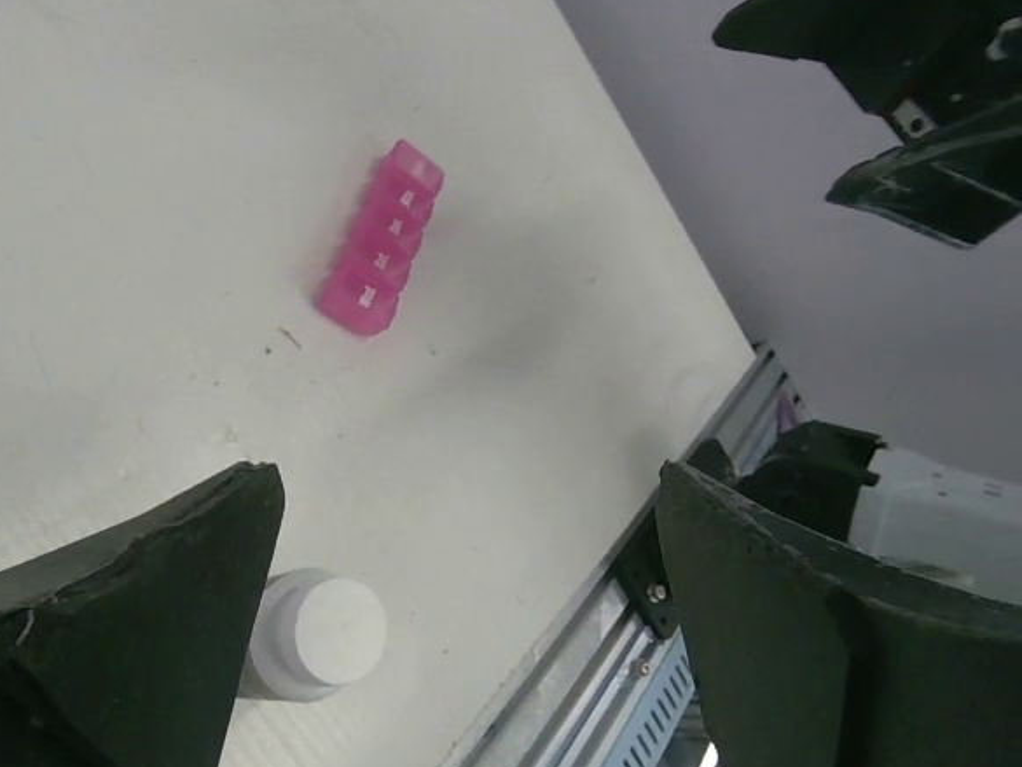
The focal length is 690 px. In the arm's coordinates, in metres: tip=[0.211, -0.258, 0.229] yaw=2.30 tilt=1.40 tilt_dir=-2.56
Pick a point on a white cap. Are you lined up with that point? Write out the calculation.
White cap: pixel (317, 640)
Spot straight below the gripper: (164, 602)
Gap right in the picture ≈ 0.032 m
Gap up in the picture ≈ -0.020 m
Picture right, in the arm's axes = (cos(yaw), sin(yaw)) = (cos(2.30), sin(2.30)) = (-0.666, 0.746)
Picture up, in the arm's axes = (-sin(yaw), cos(yaw)) = (-0.746, -0.666)
Move = gap right * picture right + gap up * picture up = 0.032 * (-0.666, 0.746) + (-0.020) * (-0.746, -0.666) = (-0.006, 0.037) m
New position = tip + move = (0.211, -0.258) + (-0.006, 0.037) = (0.205, -0.221) m
Length of the move = sqrt((-0.006)^2 + 0.037^2) = 0.037 m
Lined up (within 0.02 m)? 0.037 >= 0.02, so no
